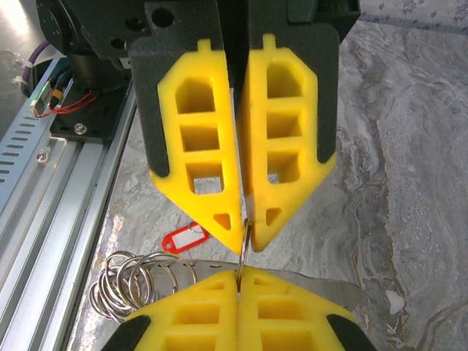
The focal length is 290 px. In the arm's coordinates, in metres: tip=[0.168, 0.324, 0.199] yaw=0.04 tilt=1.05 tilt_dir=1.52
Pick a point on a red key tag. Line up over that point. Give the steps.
Red key tag: pixel (186, 238)
Spot straight below the gripper: (205, 337)
Offset right in the picture ≈ -0.024 m
Offset up in the picture ≈ 0.087 m
Picture right, in the arm's axes = (cos(yaw), sin(yaw)) = (cos(0.04), sin(0.04)) = (0.999, 0.040)
Picture up, in the arm's axes = (-sin(yaw), cos(yaw)) = (-0.040, 0.999)
Move = offset right × picture right + offset up × picture up = -0.024 × (0.999, 0.040) + 0.087 × (-0.040, 0.999) = (-0.027, 0.086) m
New position = tip + move = (0.168, 0.324) + (-0.027, 0.086) = (0.141, 0.410) m
Length of the move = √((-0.027)² + 0.086²) = 0.090 m
Lined up before moving (within 0.02 m)? 0.090 ≥ 0.02, so no
